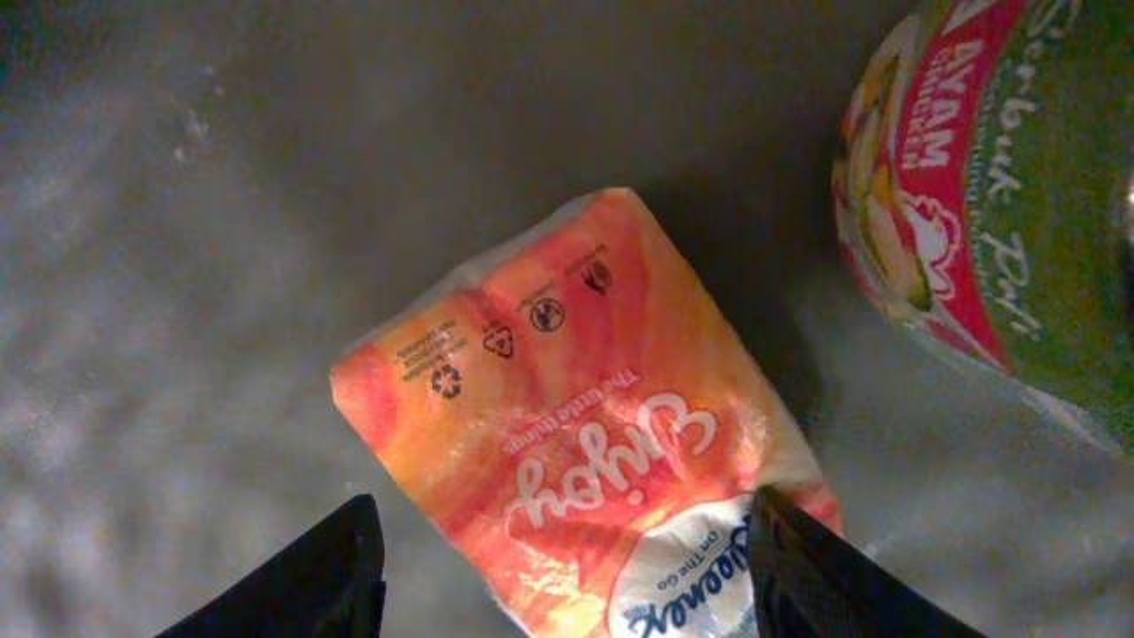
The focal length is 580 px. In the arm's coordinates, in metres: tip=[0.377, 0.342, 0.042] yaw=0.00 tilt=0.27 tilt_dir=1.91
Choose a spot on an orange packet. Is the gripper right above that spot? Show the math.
Orange packet: pixel (557, 399)
Going straight down, the gripper lands at: (562, 523)
Gap right in the image ~ -0.001 m
Gap up in the image ~ 0.024 m
Image right, in the arm's axes = (cos(yaw), sin(yaw)) = (cos(0.00), sin(0.00)) = (1.000, 0.000)
Image up, in the arm's axes = (-sin(yaw), cos(yaw)) = (0.000, 1.000)
Move = gap right * image right + gap up * image up = -0.001 * (1.000, 0.000) + 0.024 * (0.000, 1.000) = (-0.001, 0.024) m
Goal = tip + move = (0.377, 0.342) + (-0.001, 0.024) = (0.376, 0.366) m
Distance to move = sqrt((-0.001)**2 + 0.024**2) = 0.024 m
Lined up (within 0.02 m)? 0.024 >= 0.02, so no
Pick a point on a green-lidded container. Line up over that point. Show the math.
Green-lidded container: pixel (986, 158)
Going straight down, the gripper lands at: (562, 523)
Gap right in the image ~ 0.044 m
Gap up in the image ~ 0.057 m
Image right, in the arm's axes = (cos(yaw), sin(yaw)) = (cos(0.00), sin(0.00)) = (1.000, 0.000)
Image up, in the arm's axes = (-sin(yaw), cos(yaw)) = (0.000, 1.000)
Move = gap right * image right + gap up * image up = 0.044 * (1.000, 0.000) + 0.057 * (0.000, 1.000) = (0.044, 0.057) m
Goal = tip + move = (0.377, 0.342) + (0.044, 0.057) = (0.421, 0.399) m
Distance to move = sqrt(0.044**2 + 0.057**2) = 0.072 m
Lined up before the move (within 0.02 m)? 0.072 >= 0.02, so no
